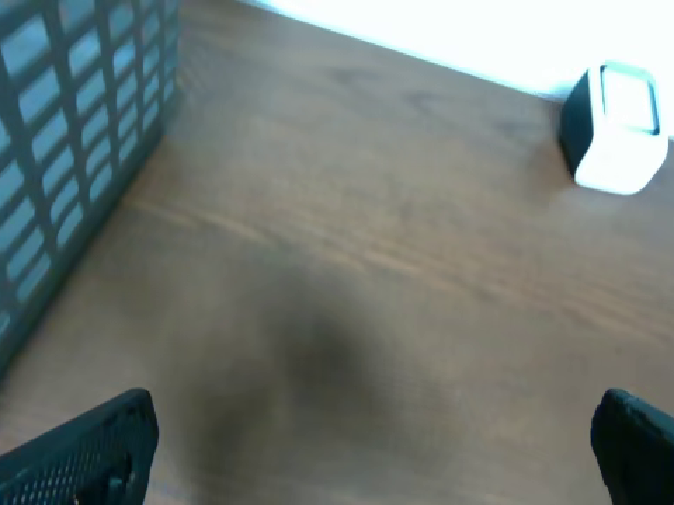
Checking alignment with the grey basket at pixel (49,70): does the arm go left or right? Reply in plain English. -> Going by the photo, left.
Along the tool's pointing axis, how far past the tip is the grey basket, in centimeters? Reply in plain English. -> 13.4 centimetres.
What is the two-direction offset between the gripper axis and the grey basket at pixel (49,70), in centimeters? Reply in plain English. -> You'd move 13.5 centimetres left and 5.8 centimetres up.
